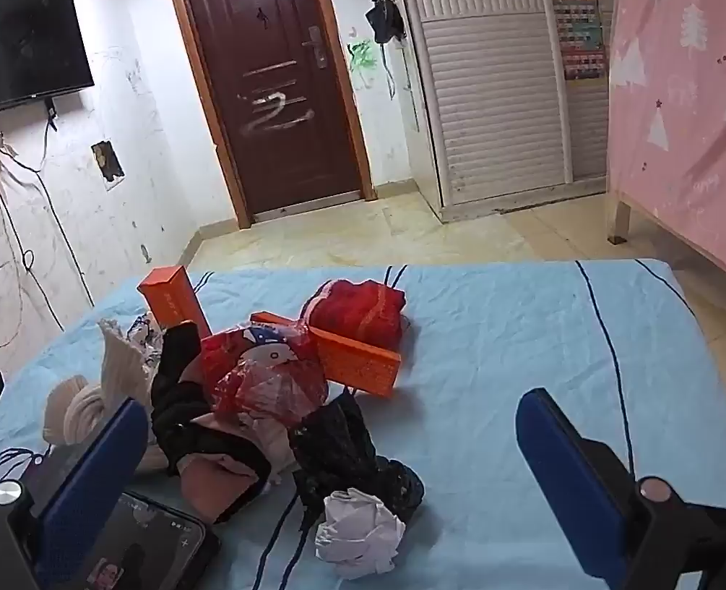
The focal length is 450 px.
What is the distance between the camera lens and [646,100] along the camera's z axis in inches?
51.00

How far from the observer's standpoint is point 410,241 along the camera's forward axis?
2.187 m

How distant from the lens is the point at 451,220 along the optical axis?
2.302 metres

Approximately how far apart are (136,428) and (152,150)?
257.0 cm

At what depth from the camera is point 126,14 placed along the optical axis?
194.8cm

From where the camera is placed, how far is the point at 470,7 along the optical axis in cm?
173.9

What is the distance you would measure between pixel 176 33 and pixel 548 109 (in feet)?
7.102

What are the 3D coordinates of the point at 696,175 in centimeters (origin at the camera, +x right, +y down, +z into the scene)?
(113.4, -38.0, 114.5)

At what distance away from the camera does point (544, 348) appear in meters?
0.273

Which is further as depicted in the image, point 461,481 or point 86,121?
point 86,121

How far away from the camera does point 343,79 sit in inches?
95.02

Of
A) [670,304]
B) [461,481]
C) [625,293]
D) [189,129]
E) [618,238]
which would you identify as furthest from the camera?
[189,129]

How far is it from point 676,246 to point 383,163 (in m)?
1.805

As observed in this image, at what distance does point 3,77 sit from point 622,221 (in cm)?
245.5

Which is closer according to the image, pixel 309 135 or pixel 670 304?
pixel 670 304

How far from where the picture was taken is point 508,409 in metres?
0.238

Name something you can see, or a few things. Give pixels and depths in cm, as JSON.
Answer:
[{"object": "crumpled white paper ball", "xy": [362, 533], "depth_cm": 15.4}]

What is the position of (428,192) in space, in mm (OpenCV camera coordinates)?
(377, -575, 2455)
